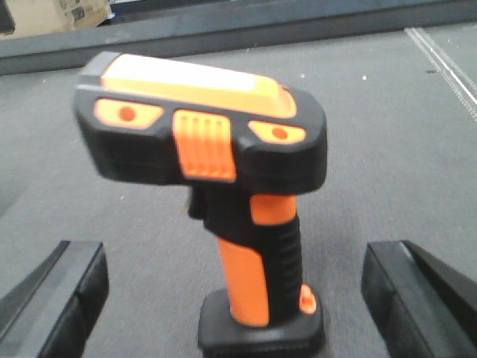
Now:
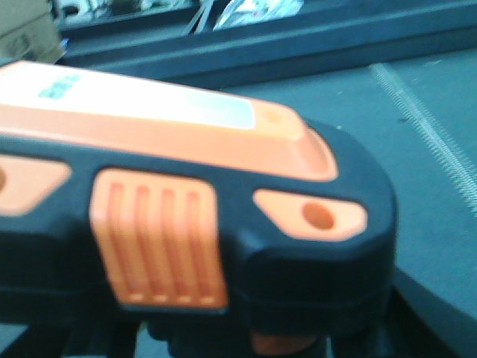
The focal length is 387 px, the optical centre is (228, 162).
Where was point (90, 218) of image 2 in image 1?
moved
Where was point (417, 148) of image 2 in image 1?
[441, 94]
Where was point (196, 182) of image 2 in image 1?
moved
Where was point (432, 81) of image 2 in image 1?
[467, 42]
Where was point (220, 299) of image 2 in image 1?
moved
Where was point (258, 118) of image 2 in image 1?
moved
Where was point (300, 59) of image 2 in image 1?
[334, 20]
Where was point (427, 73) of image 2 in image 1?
[462, 36]
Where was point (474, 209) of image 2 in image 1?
out of view
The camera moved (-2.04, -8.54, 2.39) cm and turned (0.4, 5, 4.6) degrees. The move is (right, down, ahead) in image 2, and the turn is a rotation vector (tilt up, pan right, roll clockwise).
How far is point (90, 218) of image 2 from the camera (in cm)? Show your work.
Same point in image 1: it moved, so can't triangulate
Estimated depth ~ 6.0 cm
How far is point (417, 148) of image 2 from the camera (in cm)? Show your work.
Same point in image 1: (441, 94)
Lens distortion: small
With the camera's turn undone = (441, 94) rotated by (-0.4, -5, -4.6) degrees = (393, 85)
Shift in y = 85 - 148 = -63 px
Pixels from centre = 85 - 162 = -77 px
Depth = (focal length * move down - pixels from centre * move ahead) / shift = (387 * (-8.54) - (-77) * 2.39) / (-63) = (-3304.98 - (-184.03)) / (-63) = -3120.95 / (-63) = 49.5 cm
